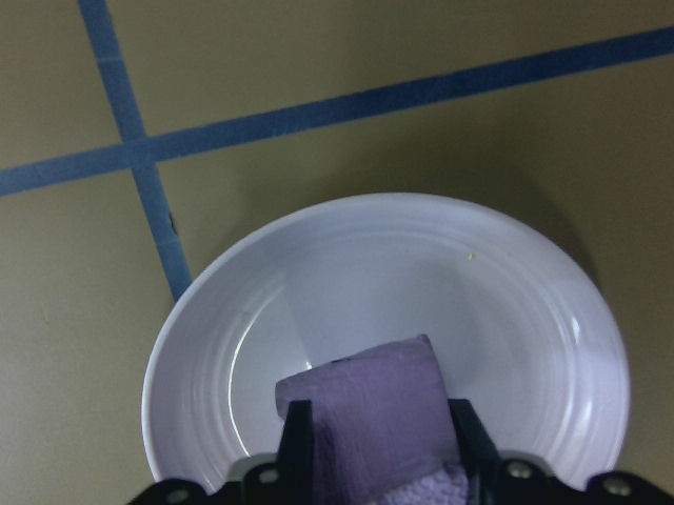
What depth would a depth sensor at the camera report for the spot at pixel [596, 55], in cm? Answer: 18.6 centimeters
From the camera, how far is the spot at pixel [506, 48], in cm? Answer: 18.5 centimeters
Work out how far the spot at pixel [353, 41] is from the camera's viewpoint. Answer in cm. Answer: 18.2 centimeters
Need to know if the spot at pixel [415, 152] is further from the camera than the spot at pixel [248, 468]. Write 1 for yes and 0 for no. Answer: 1
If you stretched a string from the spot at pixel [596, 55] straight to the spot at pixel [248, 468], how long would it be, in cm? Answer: 18.9 centimeters
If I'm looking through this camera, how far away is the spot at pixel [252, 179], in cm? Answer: 19.6 centimeters
